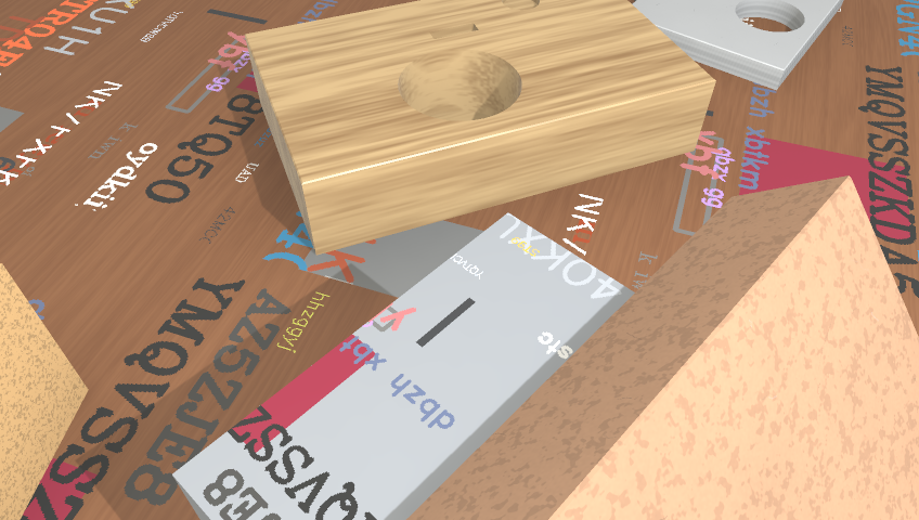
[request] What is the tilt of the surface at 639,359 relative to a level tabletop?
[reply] 43°
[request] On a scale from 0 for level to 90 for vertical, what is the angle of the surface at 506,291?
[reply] 0°
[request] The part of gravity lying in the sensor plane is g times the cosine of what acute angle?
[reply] 48°
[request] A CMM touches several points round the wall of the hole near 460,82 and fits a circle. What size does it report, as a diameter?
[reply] 48 mm
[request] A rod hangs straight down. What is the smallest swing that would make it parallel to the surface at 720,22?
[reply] 90°
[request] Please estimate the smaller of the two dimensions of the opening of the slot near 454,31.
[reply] 6 mm
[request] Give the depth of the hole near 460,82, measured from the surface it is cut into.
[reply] 30 mm
